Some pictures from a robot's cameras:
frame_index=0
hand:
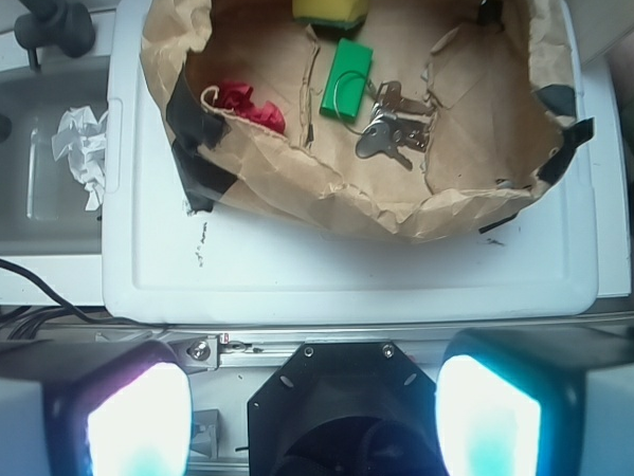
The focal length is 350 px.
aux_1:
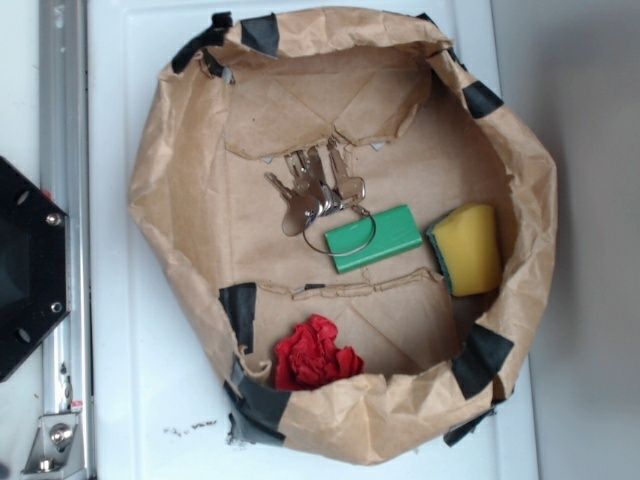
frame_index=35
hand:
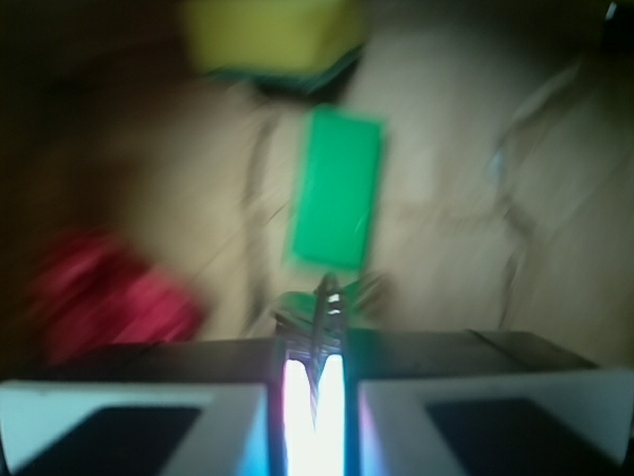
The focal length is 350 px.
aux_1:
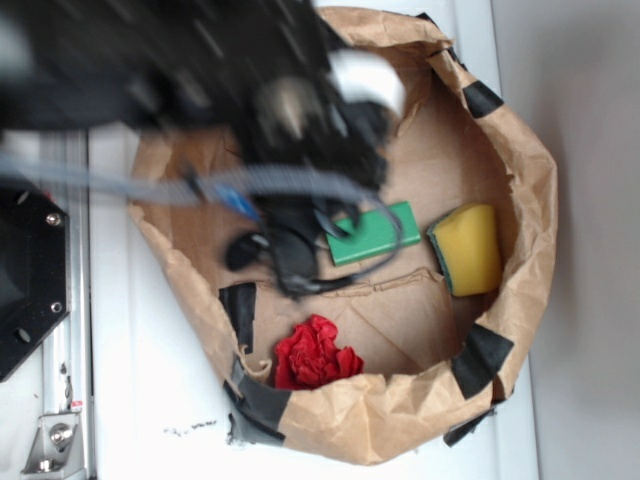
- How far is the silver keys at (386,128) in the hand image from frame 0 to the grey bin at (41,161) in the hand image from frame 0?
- roughly 0.336 metres
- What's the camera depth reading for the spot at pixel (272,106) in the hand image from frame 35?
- Close to 0.149 metres.
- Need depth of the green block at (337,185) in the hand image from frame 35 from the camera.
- About 0.134 metres.
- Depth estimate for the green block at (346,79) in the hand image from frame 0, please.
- It's about 0.278 metres away.
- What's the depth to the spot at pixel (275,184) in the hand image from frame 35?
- Somewhere near 0.149 metres.
